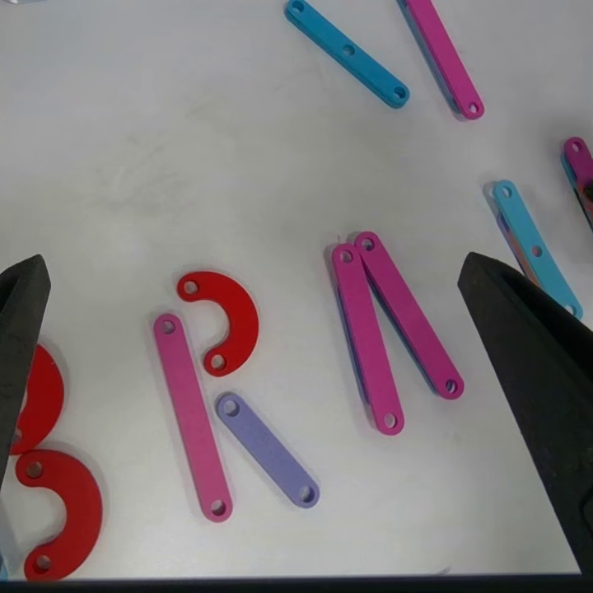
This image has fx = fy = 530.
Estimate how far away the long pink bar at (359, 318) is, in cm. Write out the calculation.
Actual size ≈ 12.9 cm
Edge pixels: (340, 245), (391, 434)
Size in the image = √((391 - 340)² + (434 - 245)²) = 196 px
Depth = focal length × actual size / size in the image = 530 × 12.9 / 196 = 34.9 cm
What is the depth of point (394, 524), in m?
0.342
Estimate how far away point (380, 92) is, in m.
0.406
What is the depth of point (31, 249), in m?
0.329
